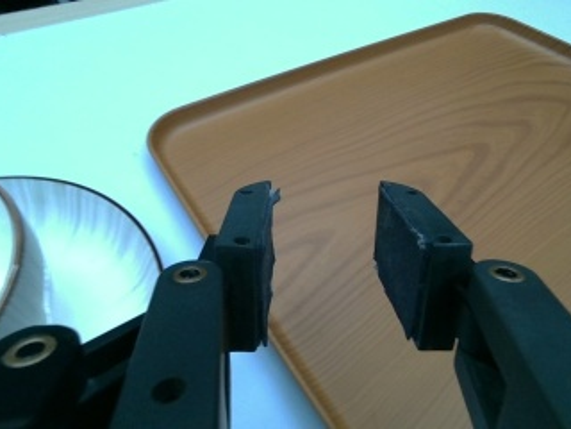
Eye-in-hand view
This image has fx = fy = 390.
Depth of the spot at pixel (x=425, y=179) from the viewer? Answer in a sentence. From where the picture was taken, the spot at pixel (x=425, y=179) is about 246 millimeters away.
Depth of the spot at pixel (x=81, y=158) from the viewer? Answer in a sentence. From where the picture was taken, the spot at pixel (x=81, y=158) is about 253 millimeters away.
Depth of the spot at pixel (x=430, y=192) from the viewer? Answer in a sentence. From where the picture was taken, the spot at pixel (x=430, y=192) is about 239 millimeters away.
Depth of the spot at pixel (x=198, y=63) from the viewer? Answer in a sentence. From where the picture was taken, the spot at pixel (x=198, y=63) is about 331 millimeters away.
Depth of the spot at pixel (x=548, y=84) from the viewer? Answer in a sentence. From where the picture was taken, the spot at pixel (x=548, y=84) is about 324 millimeters away.
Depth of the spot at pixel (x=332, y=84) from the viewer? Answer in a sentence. From where the picture was taken, the spot at pixel (x=332, y=84) is about 312 millimeters away.
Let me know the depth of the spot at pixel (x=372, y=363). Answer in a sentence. The distance between the camera and the spot at pixel (x=372, y=363) comes out to 172 millimeters.
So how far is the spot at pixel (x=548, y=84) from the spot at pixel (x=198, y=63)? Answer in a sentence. distance from the spot at pixel (x=548, y=84) to the spot at pixel (x=198, y=63) is roughly 301 millimeters
